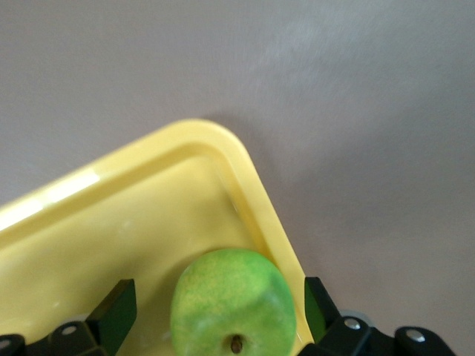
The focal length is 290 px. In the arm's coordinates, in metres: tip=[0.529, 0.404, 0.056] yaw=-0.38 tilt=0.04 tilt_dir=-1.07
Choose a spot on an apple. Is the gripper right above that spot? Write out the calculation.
Apple: pixel (231, 302)
Going straight down, the gripper lands at: (220, 281)
Gap right in the picture: about 0.006 m
Gap up in the picture: about -0.007 m
Picture right, in the arm's axes = (cos(yaw), sin(yaw)) = (cos(-0.38), sin(-0.38)) = (0.929, -0.371)
Picture up, in the arm's axes = (-sin(yaw), cos(yaw)) = (0.371, 0.929)
Move = gap right * picture right + gap up * picture up = 0.006 * (0.929, -0.371) + (-0.007) * (0.371, 0.929) = (0.003, -0.009) m
Target = tip + move = (0.529, 0.404) + (0.003, -0.009) = (0.532, 0.395) m
Distance to move = sqrt(0.003^2 + (-0.009)^2) = 0.009 m
Lined up (within 0.02 m)? 0.009 < 0.02, so yes
